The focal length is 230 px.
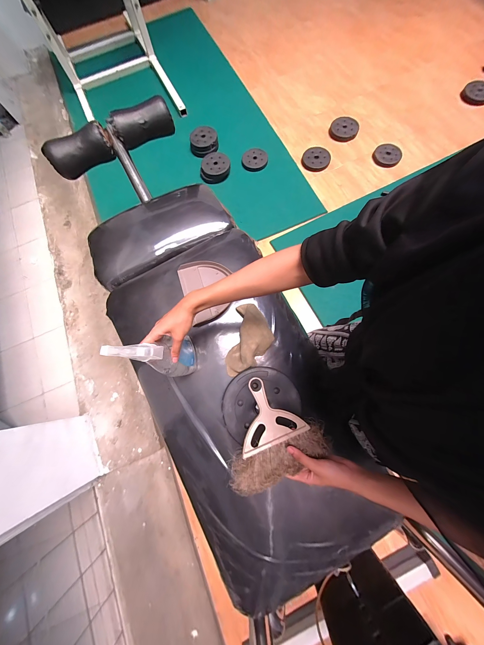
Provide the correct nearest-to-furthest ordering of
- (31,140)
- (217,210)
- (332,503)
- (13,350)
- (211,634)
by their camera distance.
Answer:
1. (332,503)
2. (217,210)
3. (211,634)
4. (13,350)
5. (31,140)

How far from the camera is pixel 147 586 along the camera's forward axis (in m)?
0.942

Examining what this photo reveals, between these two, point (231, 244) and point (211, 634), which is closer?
point (231, 244)

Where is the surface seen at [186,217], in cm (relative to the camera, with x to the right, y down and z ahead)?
(-17.4, -32.9, 72.7)

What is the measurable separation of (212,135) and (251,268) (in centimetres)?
166.1

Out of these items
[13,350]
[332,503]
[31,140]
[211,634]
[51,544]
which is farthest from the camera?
[31,140]

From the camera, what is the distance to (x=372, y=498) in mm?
345

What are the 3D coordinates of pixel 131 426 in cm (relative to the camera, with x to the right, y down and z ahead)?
(-52.4, 49.5, 109.7)

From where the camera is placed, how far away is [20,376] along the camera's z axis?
56.45 inches

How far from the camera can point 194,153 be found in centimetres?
158.9

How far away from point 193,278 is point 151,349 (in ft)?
0.947

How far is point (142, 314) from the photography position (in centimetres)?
59.4

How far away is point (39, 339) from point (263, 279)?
177.4cm

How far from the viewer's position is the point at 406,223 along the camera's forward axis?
211 millimetres

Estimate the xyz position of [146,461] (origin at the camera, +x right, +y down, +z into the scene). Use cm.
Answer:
(-46.3, 67.0, 111.8)

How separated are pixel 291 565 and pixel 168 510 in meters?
0.801

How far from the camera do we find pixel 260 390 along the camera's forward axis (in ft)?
1.428

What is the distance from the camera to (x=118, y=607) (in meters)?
0.919

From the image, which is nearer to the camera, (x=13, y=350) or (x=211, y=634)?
(x=211, y=634)

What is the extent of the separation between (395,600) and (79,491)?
3.540 feet

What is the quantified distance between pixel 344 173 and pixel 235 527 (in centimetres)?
180.5

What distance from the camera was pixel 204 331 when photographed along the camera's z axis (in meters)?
0.613

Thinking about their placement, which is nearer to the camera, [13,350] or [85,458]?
[85,458]
